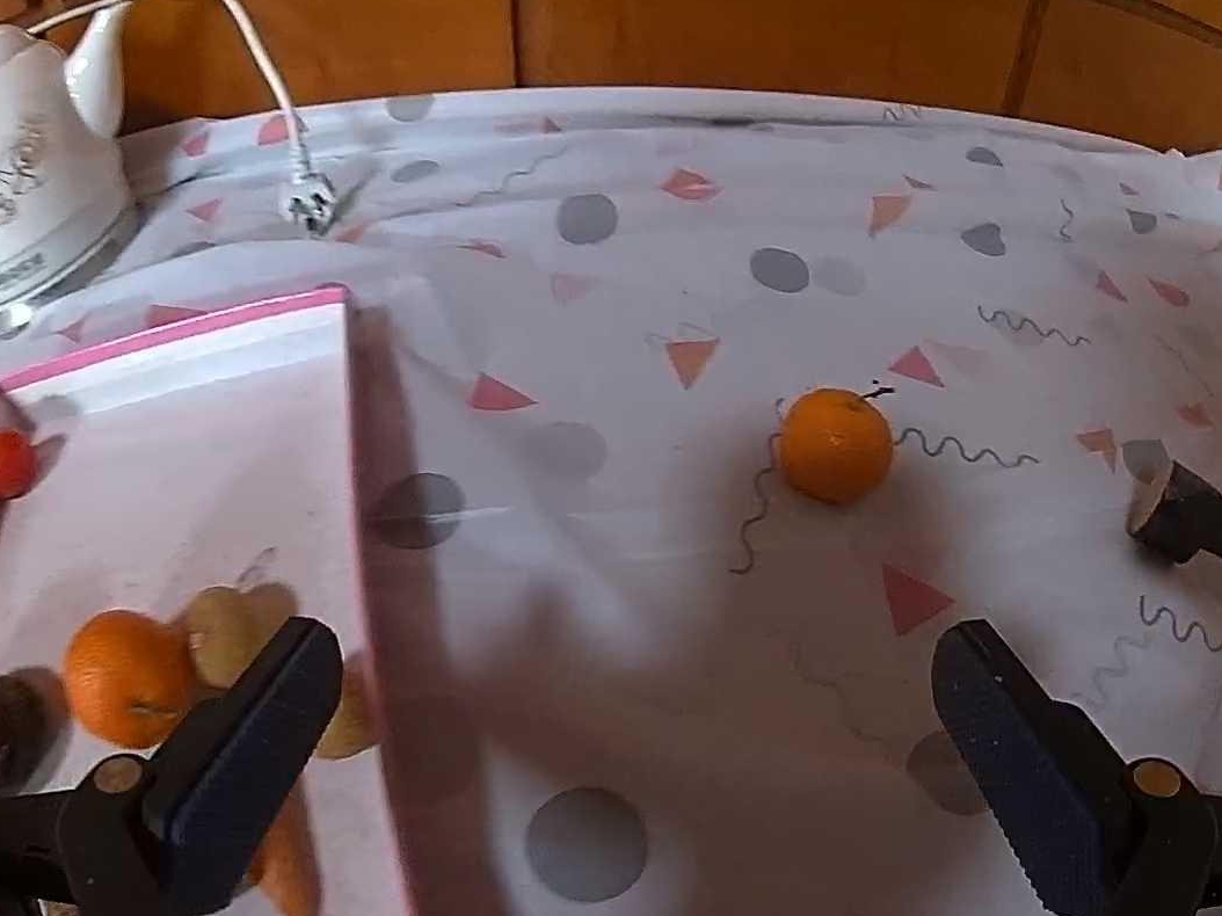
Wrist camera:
Looking through the camera, the loose orange @ (835, 444) is about 23 cm away.
Looking through the camera, the carrot @ (288, 862) is about 14 cm away.
The span of the loose orange @ (835, 444) from edge to edge is 4 cm.
